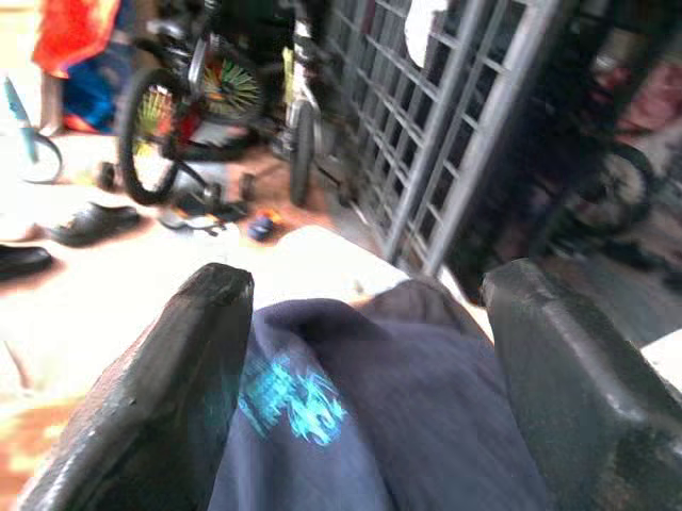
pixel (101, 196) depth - 136.8 centimeters
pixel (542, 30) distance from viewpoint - 84.0 centimeters
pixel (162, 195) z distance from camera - 135.6 centimeters
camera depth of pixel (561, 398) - 7.0 centimeters
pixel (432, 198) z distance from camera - 116.8 centimeters
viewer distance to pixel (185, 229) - 131.9 centimeters
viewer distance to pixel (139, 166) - 119.8 centimeters
